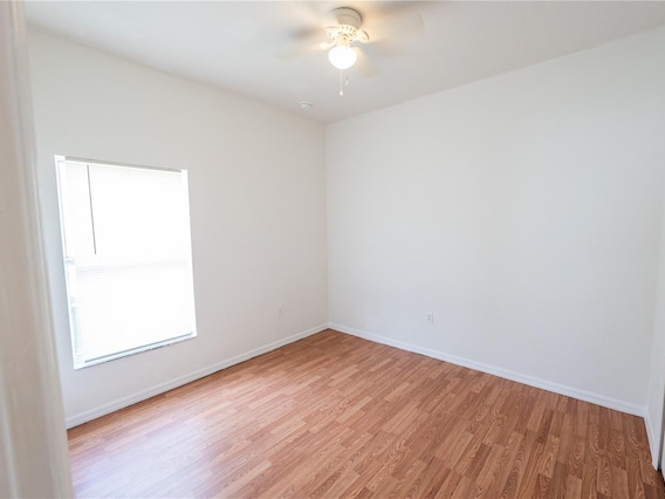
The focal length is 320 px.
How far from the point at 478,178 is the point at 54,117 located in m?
3.33

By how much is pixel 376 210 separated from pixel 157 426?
285 cm

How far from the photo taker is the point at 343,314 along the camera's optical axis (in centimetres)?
426

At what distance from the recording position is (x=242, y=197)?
3.37 metres

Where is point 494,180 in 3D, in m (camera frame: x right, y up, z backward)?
(1.48, 0.62, -2.83)

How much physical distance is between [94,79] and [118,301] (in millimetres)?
1675

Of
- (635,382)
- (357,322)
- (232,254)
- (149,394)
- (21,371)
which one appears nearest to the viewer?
(21,371)

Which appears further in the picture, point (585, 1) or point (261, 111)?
point (261, 111)

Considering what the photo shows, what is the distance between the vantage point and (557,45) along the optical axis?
2.25m

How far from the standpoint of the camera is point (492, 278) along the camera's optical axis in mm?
2911

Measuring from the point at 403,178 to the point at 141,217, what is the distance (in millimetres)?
2540

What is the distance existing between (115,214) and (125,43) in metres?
1.24

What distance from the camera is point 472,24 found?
80.1 inches

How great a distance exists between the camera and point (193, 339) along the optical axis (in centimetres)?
306

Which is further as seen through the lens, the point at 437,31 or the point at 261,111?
the point at 261,111

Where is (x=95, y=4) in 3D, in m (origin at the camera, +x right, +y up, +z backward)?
(-1.37, 1.42, -1.93)

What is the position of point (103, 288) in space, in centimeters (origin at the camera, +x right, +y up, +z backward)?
(-177, -30, -258)

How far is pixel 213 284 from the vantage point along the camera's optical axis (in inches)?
125

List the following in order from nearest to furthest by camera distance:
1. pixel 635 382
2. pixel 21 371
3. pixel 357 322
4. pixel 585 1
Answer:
pixel 21 371, pixel 585 1, pixel 635 382, pixel 357 322

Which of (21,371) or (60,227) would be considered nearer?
(21,371)

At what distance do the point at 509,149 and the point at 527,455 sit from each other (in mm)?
2336

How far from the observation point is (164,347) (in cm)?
288

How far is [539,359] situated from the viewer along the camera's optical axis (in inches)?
106
